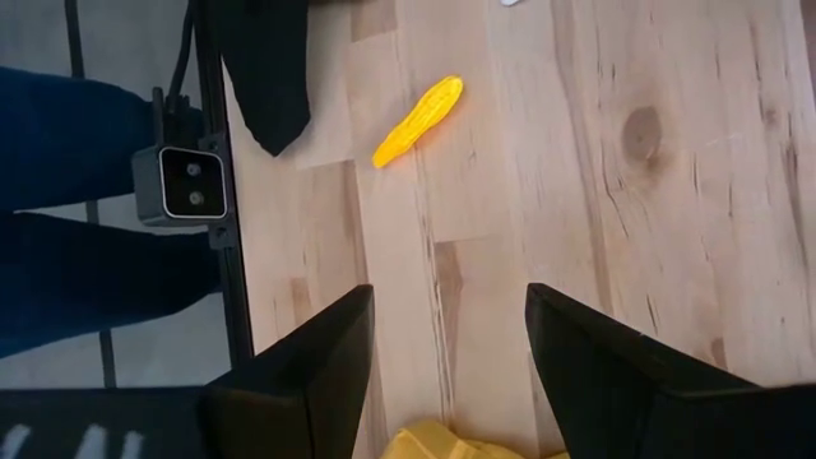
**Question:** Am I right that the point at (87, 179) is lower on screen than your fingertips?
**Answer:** no

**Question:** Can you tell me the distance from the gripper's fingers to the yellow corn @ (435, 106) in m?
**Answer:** 0.139 m

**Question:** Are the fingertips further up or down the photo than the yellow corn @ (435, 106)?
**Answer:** down

